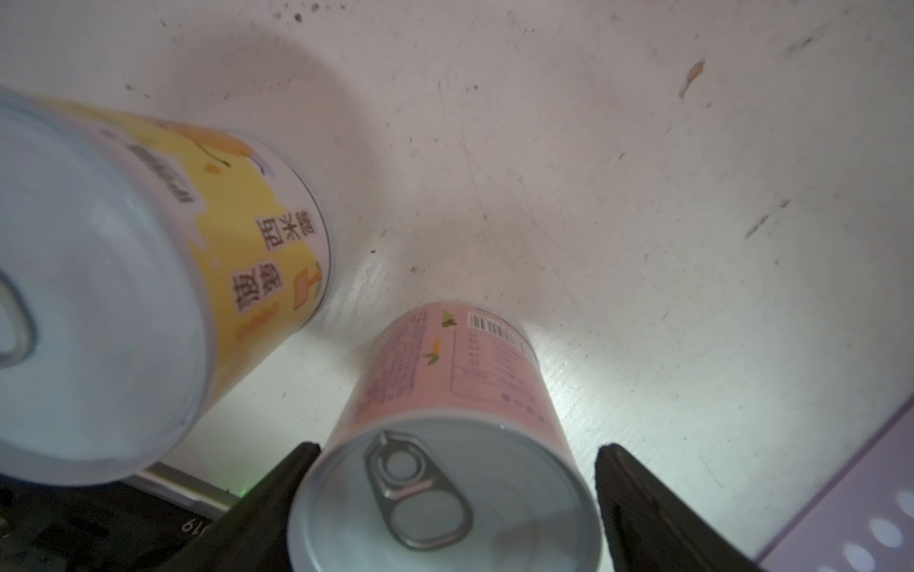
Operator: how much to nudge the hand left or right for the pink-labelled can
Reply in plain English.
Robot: Maybe 0.4 cm to the left.
